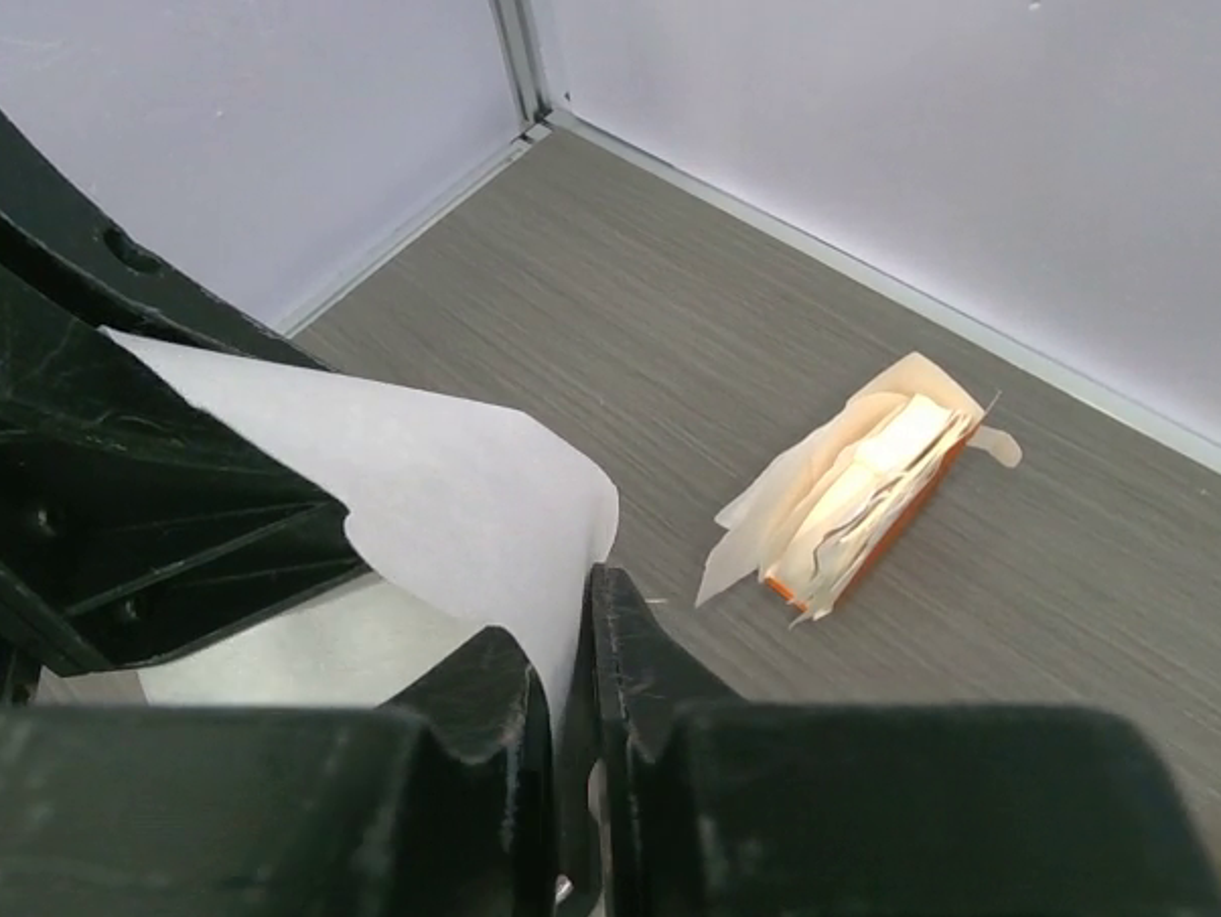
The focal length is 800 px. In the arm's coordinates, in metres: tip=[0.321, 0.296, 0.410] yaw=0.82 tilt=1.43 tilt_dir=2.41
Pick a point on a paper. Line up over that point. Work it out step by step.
Paper: at (808, 522)
Spot straight below the gripper: (578, 581)
Error right in the image: about 0.091 m
Error up in the image: about 0.179 m
Image right, in the arm's axes = (cos(yaw), sin(yaw)) = (cos(0.82), sin(0.82)) = (0.682, 0.731)
Image up, in the arm's axes = (-sin(yaw), cos(yaw)) = (-0.731, 0.682)
Move = error right * image right + error up * image up = 0.091 * (0.682, 0.731) + 0.179 * (-0.731, 0.682) = (-0.069, 0.189) m
Goal = tip + move = (0.321, 0.296) + (-0.069, 0.189) = (0.252, 0.485) m
Distance to move = sqrt((-0.069)^2 + 0.189^2) = 0.201 m
Lined up already (within 0.02 m)? 0.201 >= 0.02, so no
